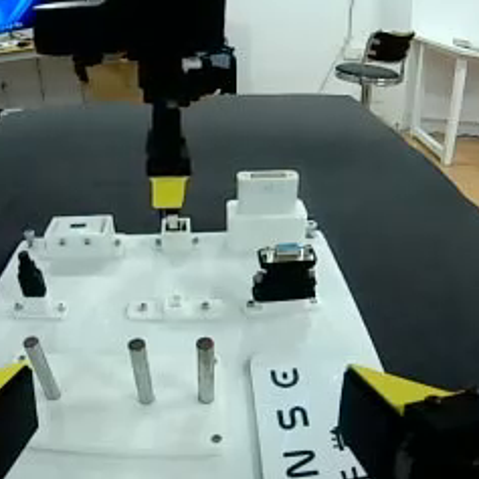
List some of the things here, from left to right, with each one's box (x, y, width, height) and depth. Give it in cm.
1. metal peg: [24, 336, 37, 64]; 18.5 cm
2. metal peg: [127, 338, 29, 66]; 19.2 cm
3. metal peg: [196, 338, 18, 66]; 17.9 cm

